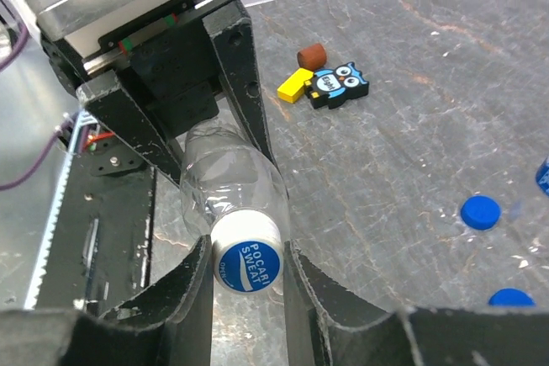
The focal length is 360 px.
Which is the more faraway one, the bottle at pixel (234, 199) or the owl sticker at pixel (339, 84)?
the owl sticker

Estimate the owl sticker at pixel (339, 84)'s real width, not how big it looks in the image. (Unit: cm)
approximately 7.0 cm

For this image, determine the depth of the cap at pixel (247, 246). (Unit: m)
approximately 0.139 m

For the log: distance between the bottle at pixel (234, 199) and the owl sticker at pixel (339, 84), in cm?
approximately 32.3 cm

